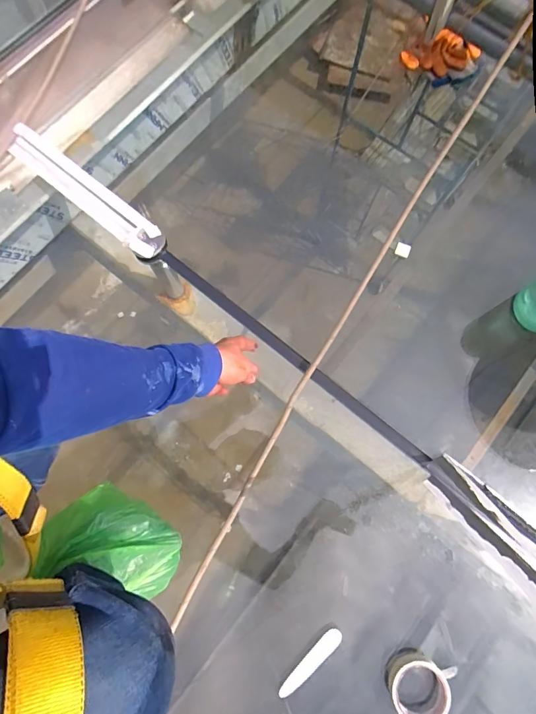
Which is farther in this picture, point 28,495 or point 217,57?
point 217,57

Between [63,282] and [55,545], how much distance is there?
3.557 ft

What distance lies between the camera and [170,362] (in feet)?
1.453

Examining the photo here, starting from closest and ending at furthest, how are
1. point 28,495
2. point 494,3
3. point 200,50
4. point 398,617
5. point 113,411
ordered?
point 113,411
point 28,495
point 398,617
point 494,3
point 200,50

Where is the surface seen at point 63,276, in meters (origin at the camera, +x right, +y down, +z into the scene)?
(-0.728, -0.286, 1.452)

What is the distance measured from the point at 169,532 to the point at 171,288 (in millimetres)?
625

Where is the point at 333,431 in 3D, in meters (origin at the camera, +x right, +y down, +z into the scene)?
(0.172, 0.195, 1.069)

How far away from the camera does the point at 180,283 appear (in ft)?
3.531

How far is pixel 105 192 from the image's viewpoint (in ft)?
2.919

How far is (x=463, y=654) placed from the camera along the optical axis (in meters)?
0.675

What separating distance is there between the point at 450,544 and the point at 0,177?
141.8cm

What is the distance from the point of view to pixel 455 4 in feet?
2.731

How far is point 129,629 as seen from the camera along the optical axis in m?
0.327

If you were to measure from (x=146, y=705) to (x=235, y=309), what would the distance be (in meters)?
0.665

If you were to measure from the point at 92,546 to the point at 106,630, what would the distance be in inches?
14.16

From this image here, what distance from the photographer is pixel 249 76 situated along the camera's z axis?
1.587 metres

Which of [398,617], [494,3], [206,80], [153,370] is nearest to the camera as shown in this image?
[153,370]

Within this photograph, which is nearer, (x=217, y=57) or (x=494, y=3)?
(x=494, y=3)

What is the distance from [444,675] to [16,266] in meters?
1.311

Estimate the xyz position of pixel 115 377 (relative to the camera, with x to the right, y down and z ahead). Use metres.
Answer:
(-0.136, 0.019, 0.365)

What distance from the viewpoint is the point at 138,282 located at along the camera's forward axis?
1.176m

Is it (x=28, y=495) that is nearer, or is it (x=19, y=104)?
(x=28, y=495)

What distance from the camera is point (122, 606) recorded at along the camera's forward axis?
0.346 m
